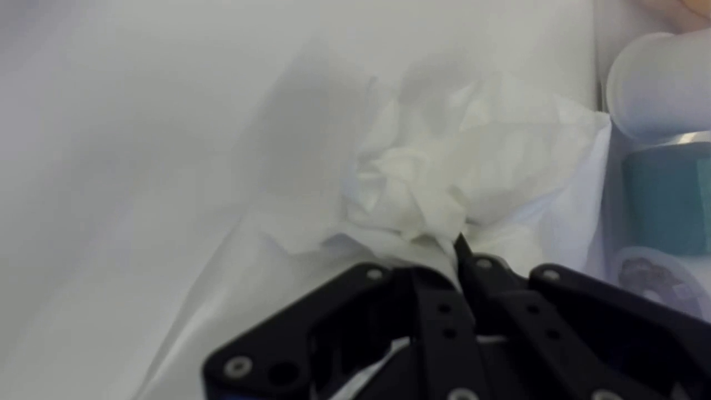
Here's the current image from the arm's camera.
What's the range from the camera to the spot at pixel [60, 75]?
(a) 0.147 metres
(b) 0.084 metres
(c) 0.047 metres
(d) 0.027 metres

a

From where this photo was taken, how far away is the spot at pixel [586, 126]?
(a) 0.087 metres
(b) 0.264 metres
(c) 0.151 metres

c

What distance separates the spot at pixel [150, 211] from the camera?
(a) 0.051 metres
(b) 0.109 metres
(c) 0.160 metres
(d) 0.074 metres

c

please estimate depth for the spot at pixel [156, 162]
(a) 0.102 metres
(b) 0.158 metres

b

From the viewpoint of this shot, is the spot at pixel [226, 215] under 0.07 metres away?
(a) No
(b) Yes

a

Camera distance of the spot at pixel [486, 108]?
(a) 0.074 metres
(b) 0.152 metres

b

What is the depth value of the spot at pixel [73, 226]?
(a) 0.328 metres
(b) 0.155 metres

b

